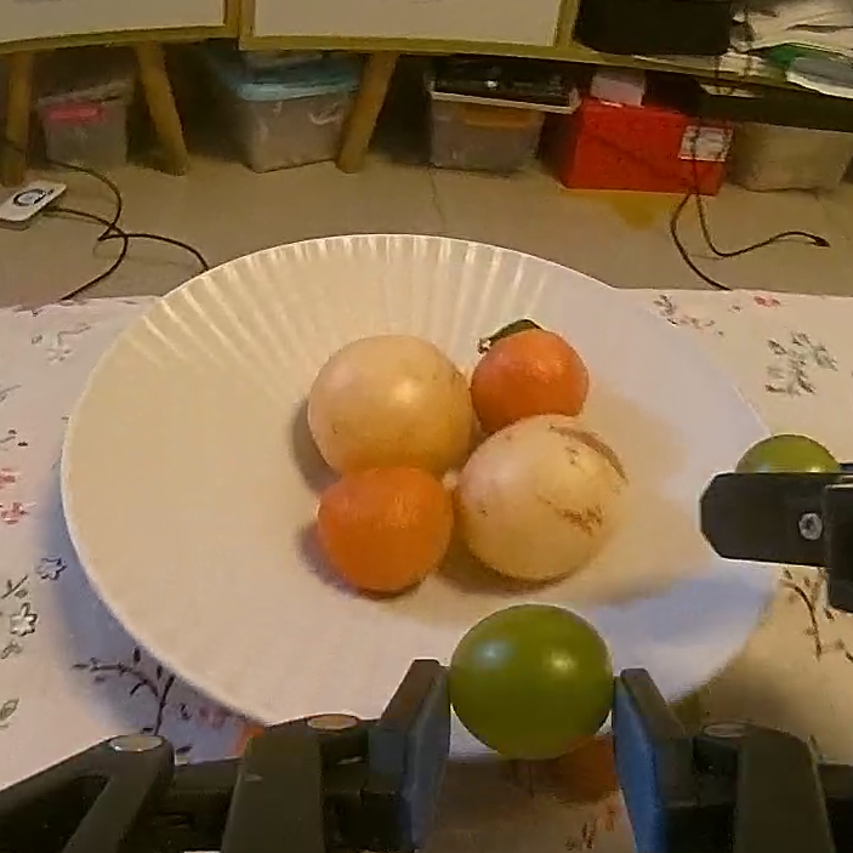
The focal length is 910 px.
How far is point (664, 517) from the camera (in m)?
0.27
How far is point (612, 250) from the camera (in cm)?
105.1
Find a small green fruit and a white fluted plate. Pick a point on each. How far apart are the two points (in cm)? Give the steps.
Small green fruit: at (533, 695), depth ≈ 14.5 cm
White fluted plate: at (169, 475), depth ≈ 24.4 cm
Difference across the image ≈ 10.9 cm
Depth difference = 24.4 - 14.5 = 9.9 cm
Straight-line distance = √(difference across the image² + depth difference²) = √(10.9² + 9.9²) = 14.7 cm
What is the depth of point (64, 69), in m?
0.91
